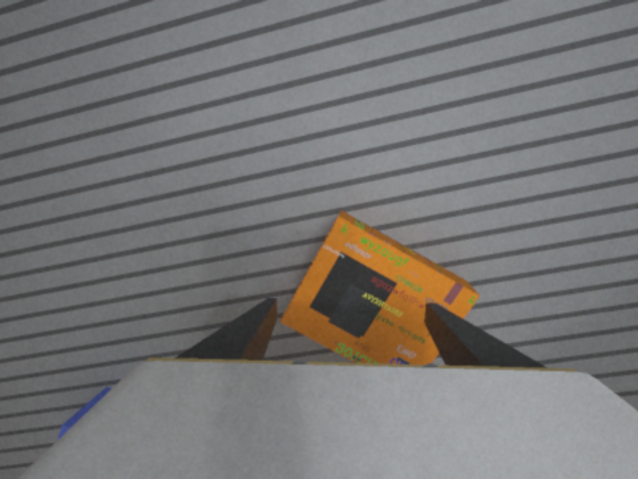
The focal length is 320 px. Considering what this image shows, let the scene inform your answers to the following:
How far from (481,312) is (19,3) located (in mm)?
404

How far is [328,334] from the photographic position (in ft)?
0.755

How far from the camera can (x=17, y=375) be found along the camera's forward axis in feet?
1.037

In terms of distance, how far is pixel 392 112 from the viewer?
22.3cm

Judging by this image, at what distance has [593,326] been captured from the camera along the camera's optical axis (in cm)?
23.5

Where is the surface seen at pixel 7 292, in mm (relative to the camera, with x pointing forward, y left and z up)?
(297, 268, -45)

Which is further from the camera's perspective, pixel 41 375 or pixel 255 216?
pixel 41 375

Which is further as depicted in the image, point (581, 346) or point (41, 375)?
point (41, 375)

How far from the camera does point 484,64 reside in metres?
0.208

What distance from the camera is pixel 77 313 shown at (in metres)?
0.293

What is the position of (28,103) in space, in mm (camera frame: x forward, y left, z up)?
(257, 217, 102)

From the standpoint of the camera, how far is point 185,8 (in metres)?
0.227

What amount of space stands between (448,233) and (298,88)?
0.492 ft

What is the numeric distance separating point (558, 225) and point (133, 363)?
1.193 ft

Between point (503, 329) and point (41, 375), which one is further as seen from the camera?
point (41, 375)

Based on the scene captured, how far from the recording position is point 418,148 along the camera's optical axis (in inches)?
8.87

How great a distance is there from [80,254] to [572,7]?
398 mm
